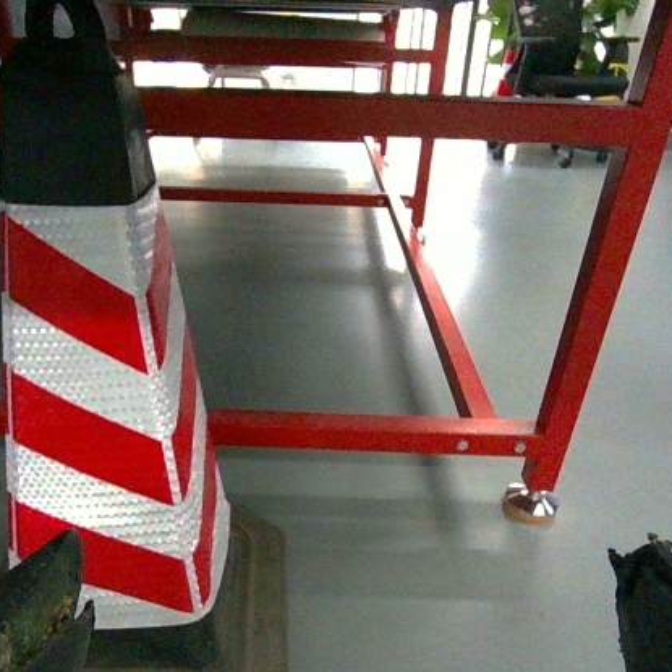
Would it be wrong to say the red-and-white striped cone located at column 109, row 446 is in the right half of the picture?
yes

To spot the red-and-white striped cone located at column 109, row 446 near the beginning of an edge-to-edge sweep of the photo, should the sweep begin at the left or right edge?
left

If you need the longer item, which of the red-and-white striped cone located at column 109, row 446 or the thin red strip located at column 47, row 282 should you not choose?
the thin red strip

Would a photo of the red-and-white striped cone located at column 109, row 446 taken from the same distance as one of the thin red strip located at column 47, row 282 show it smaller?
no

